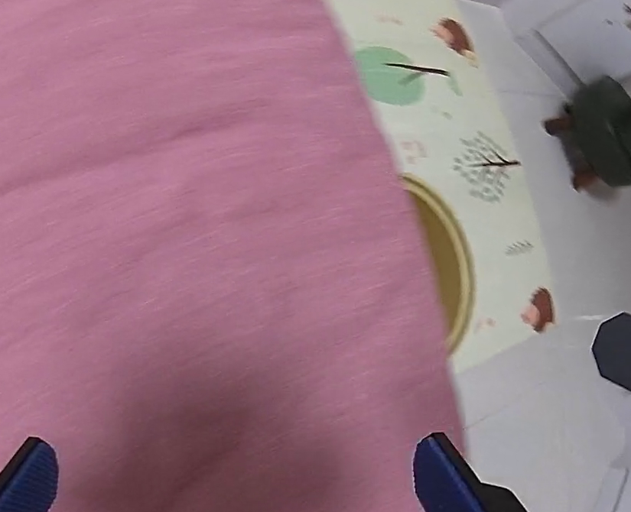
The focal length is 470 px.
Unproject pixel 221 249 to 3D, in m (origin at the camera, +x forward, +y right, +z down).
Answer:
(0.248, -0.050, -0.004)

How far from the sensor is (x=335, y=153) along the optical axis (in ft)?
0.977

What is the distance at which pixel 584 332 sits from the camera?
4.081ft

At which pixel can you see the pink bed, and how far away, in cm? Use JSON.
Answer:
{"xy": [4, 186], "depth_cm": 20.2}

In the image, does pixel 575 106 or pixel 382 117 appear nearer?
pixel 382 117

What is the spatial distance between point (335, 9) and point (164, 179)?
92.4 cm

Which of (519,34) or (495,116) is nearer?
(495,116)

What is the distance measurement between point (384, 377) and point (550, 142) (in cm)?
129.4

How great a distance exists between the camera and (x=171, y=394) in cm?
22.2

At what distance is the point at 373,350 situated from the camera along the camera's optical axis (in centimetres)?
28.0

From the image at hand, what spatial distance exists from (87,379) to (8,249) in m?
0.078

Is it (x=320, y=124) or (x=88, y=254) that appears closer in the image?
(x=88, y=254)

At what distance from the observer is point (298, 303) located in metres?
0.263

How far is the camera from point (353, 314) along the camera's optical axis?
0.915 feet

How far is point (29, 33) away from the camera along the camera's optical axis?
0.220 metres

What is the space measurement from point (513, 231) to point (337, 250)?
968 millimetres

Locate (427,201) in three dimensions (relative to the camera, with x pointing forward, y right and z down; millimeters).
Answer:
(656, 161, -79)

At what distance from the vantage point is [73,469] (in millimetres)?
192
